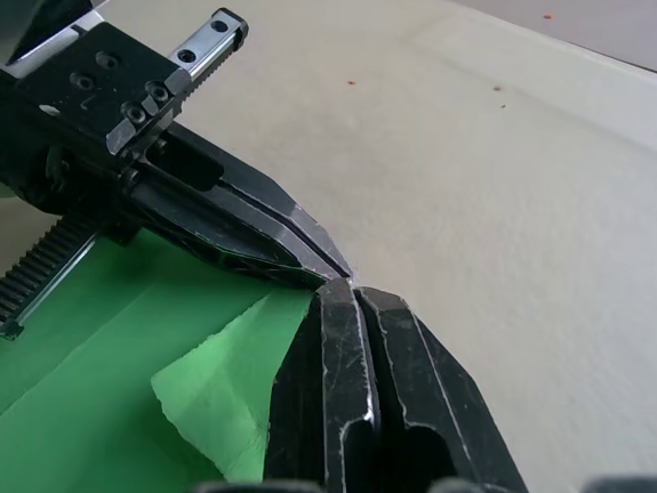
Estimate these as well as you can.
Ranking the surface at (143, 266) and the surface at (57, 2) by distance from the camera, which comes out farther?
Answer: The surface at (143, 266)
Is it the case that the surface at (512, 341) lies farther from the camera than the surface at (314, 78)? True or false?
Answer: False
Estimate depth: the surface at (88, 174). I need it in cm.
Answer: About 12.5 centimeters
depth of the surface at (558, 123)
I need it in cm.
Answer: About 17.9 centimeters
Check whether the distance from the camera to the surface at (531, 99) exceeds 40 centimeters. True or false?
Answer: False
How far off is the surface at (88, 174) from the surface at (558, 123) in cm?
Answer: About 17.2 centimeters
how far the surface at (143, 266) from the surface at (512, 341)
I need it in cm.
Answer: About 12.0 centimeters
